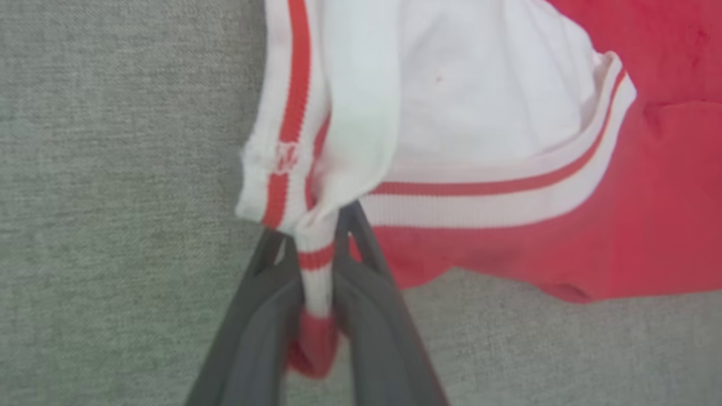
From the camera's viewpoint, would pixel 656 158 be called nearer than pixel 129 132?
No

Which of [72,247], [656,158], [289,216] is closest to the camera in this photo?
[289,216]

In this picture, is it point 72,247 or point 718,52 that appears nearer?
point 72,247

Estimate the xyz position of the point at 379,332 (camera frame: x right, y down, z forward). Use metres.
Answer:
(0.003, 0.020, 0.071)

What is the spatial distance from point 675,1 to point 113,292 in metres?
0.244

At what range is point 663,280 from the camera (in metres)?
0.180

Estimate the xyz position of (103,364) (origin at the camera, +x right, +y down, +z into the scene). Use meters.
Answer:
(-0.069, 0.044, 0.116)

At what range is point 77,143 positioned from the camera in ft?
0.383

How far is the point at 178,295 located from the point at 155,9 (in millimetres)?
86

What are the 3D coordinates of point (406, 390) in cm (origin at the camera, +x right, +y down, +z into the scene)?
(0.6, 2.6, 6.4)

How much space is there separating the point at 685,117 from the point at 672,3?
0.053 m

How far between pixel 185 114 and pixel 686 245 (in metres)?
0.198

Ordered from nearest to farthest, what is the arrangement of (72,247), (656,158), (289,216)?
1. (289,216)
2. (72,247)
3. (656,158)

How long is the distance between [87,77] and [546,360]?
0.586 ft

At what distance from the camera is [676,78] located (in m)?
0.184

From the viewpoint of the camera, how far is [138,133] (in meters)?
0.122

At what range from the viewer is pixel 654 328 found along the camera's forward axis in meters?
0.184

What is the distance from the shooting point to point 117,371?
0.117 m

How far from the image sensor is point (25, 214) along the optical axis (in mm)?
111

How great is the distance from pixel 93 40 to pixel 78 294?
0.073 meters

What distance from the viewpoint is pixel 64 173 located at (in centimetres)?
11.5

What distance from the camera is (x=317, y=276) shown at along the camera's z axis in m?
0.081
